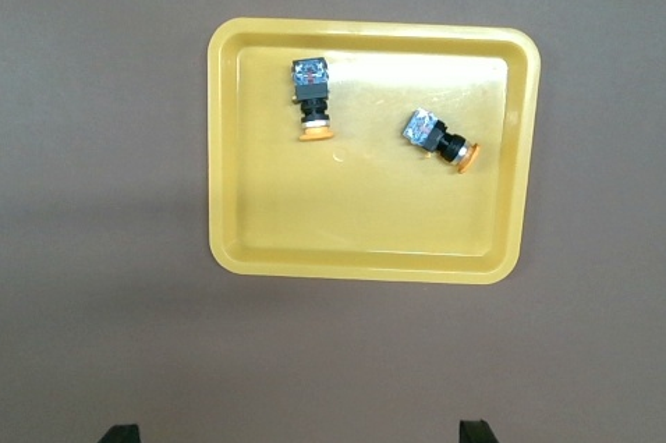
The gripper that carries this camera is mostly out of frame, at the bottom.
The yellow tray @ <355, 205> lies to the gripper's right.
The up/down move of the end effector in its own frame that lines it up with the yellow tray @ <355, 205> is 0.043 m up.
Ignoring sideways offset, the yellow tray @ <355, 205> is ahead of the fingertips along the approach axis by 0.438 m.
